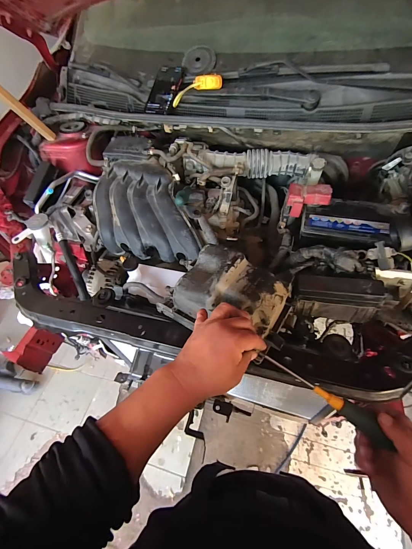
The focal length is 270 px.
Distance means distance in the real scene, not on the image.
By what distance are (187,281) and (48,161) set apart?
0.747 metres

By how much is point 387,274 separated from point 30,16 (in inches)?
46.71

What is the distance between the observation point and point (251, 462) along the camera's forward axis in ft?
4.216

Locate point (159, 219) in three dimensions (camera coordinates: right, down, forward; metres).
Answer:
(-0.124, -0.145, 0.721)

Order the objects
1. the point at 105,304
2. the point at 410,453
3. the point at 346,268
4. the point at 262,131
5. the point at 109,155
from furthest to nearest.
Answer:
the point at 109,155 > the point at 262,131 > the point at 105,304 > the point at 346,268 > the point at 410,453

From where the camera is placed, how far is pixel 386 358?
0.480 meters

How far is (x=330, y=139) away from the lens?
0.754 metres

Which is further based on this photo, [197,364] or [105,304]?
[105,304]

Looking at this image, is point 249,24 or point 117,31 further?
point 117,31

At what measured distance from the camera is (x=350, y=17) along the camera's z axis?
2.370 ft

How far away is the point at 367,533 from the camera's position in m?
1.127

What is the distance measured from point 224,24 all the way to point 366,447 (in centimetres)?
105.4

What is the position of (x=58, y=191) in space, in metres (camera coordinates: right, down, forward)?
(-0.508, -0.284, 0.932)

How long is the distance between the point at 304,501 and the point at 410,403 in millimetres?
1392

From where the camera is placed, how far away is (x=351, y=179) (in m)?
0.977

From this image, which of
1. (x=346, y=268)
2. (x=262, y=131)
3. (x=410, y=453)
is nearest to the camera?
(x=410, y=453)

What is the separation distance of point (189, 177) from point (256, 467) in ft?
4.308

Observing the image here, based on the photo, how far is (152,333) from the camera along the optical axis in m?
0.557

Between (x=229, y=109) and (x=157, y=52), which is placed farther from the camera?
(x=157, y=52)

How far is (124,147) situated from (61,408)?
4.925 ft

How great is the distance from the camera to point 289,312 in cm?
56.3

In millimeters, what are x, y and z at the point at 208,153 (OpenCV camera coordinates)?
(9, -366, 820)

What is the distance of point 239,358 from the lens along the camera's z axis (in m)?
0.380
